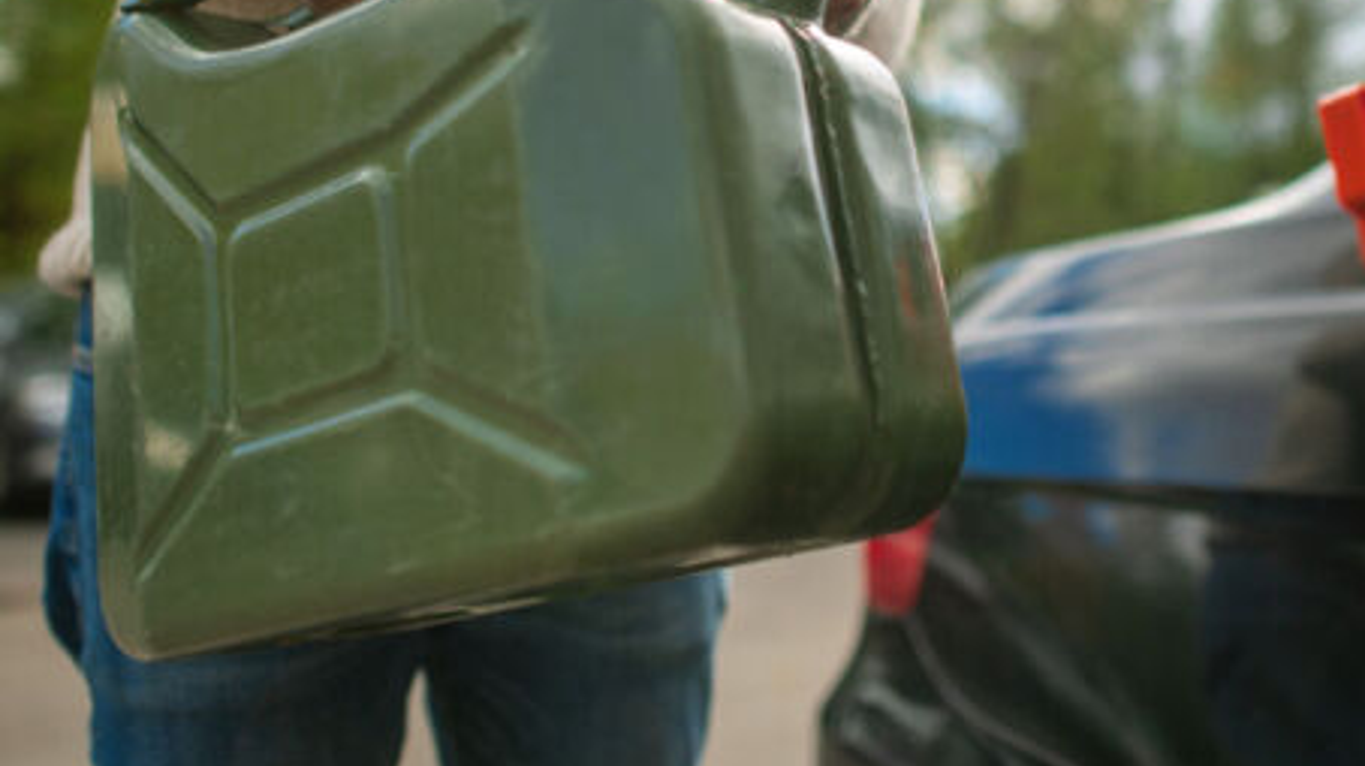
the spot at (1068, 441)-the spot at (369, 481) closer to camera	the spot at (369, 481)
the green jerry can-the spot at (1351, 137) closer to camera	the green jerry can
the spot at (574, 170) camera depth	87.1 centimeters
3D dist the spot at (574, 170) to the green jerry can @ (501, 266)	4.7 centimeters
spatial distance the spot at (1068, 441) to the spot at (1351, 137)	34.0 centimeters
